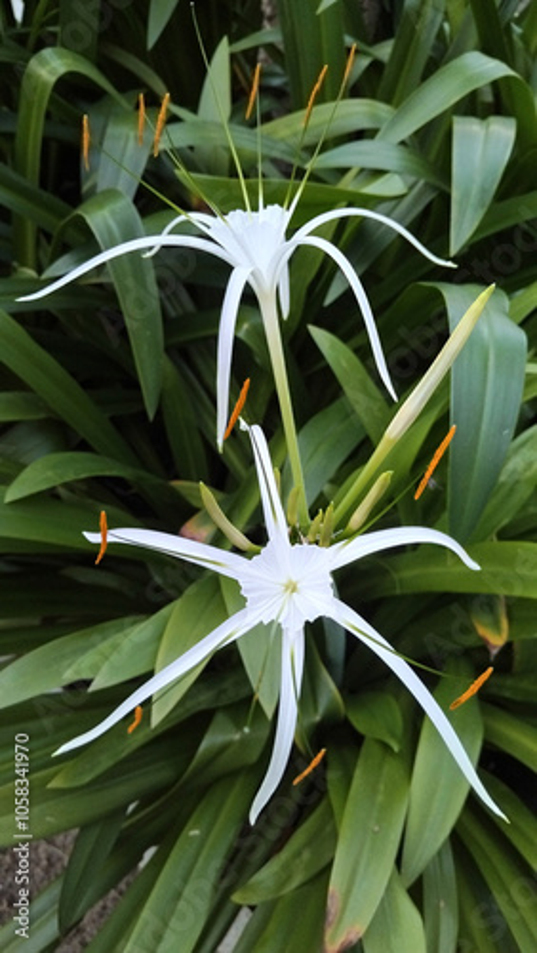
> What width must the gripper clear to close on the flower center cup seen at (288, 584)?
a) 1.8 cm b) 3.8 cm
b
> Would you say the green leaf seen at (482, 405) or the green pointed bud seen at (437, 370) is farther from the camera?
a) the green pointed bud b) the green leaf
b
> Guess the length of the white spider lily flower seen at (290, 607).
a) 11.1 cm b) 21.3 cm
b
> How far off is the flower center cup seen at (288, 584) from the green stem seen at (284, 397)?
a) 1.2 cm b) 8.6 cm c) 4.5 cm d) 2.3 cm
b
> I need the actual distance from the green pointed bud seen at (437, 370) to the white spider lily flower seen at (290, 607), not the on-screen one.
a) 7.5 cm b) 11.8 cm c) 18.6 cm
b
